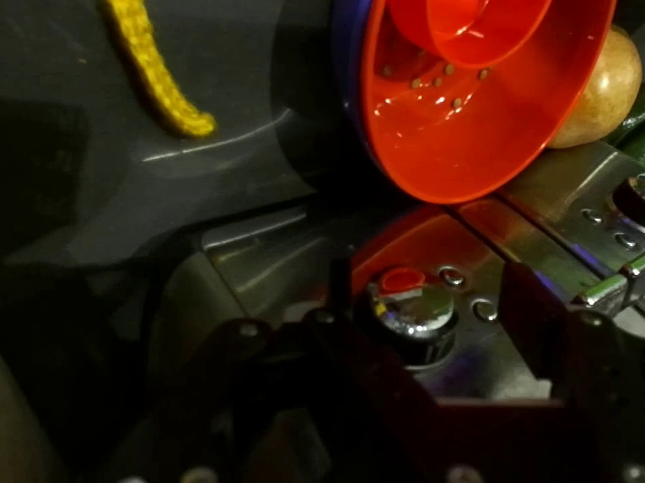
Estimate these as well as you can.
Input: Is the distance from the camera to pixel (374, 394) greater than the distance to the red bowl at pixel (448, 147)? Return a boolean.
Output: false
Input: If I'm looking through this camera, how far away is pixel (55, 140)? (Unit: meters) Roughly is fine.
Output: 0.17 meters
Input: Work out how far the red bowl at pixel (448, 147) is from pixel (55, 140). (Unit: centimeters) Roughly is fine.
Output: 17 centimeters
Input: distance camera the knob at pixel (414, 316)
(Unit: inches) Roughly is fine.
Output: 6 inches
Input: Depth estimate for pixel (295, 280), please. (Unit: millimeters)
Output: 175 millimeters
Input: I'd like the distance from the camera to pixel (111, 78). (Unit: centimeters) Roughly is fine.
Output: 17 centimeters
